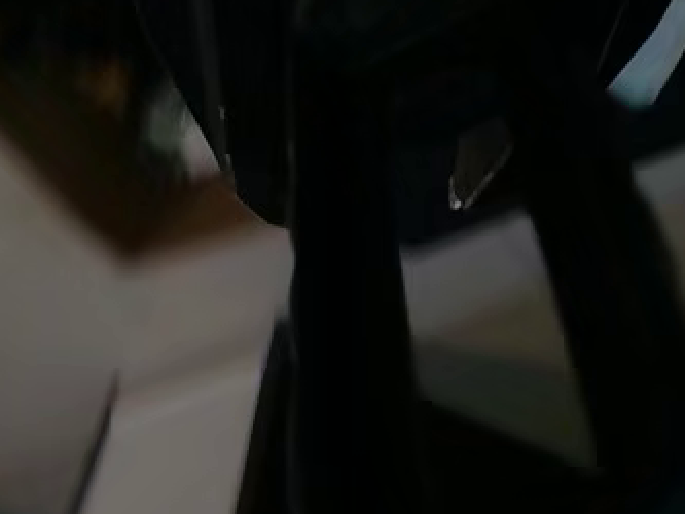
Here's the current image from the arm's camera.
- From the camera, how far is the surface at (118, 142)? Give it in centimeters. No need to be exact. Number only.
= 84
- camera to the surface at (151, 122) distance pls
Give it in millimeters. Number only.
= 864
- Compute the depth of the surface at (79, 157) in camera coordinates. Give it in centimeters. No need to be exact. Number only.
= 78
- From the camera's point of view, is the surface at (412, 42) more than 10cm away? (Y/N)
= N.
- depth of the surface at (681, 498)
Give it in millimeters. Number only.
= 86
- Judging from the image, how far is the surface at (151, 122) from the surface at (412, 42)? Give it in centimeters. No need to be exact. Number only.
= 83
